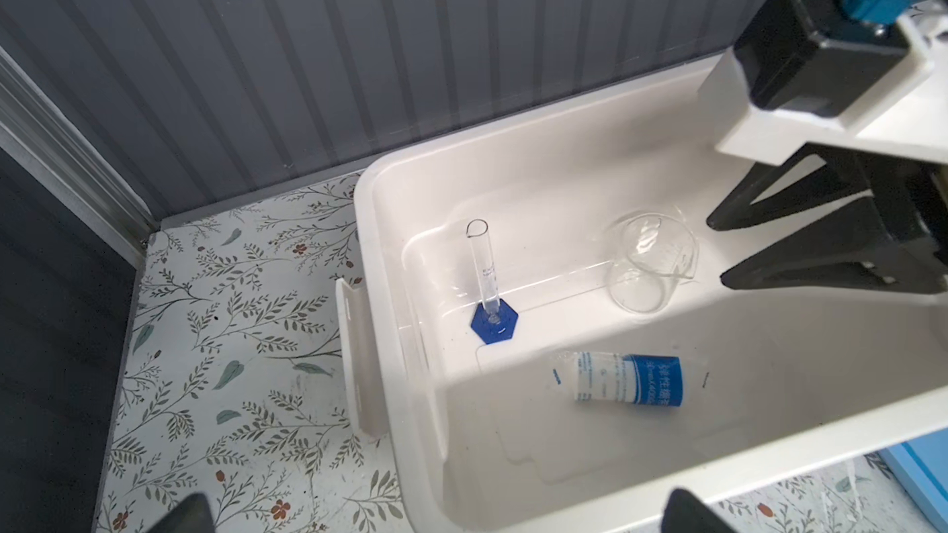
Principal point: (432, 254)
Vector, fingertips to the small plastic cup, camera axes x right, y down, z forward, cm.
[21.2, -6.2, 33.8]
